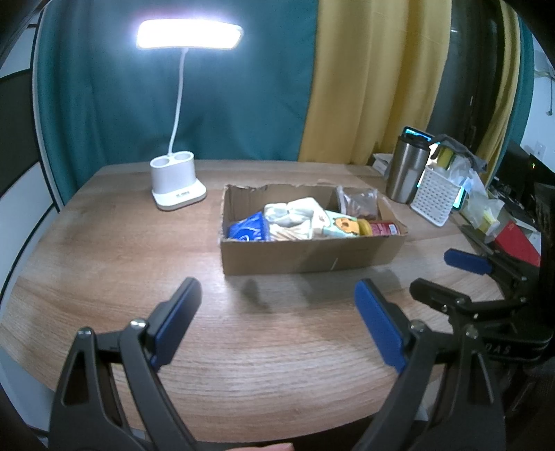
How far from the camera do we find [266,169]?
1.723 feet

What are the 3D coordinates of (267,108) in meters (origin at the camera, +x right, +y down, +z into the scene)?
(-0.020, -0.286, 0.468)

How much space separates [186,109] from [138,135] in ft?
0.500

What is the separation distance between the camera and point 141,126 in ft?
1.415

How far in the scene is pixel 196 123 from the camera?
46.4 cm

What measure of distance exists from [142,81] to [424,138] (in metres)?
0.683

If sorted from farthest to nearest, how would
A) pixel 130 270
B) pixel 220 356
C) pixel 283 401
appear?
pixel 130 270, pixel 220 356, pixel 283 401

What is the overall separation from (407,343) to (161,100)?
1.930 feet

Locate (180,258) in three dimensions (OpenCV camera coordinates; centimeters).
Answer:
(-13.4, 4.8, 27.3)

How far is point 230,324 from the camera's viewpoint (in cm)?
21.1

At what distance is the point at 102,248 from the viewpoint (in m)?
0.259

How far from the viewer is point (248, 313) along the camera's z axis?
0.738 feet

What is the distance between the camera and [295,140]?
0.545m

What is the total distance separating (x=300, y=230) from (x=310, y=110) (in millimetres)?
361

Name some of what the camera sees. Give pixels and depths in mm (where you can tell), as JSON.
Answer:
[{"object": "red box", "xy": [517, 243]}, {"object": "blue packet", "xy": [248, 231], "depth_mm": 270}, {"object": "open cardboard box", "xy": [305, 257], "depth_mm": 251}]

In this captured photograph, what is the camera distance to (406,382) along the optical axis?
1.66 inches

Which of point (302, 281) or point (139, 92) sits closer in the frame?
point (302, 281)

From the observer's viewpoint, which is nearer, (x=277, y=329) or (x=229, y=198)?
(x=277, y=329)
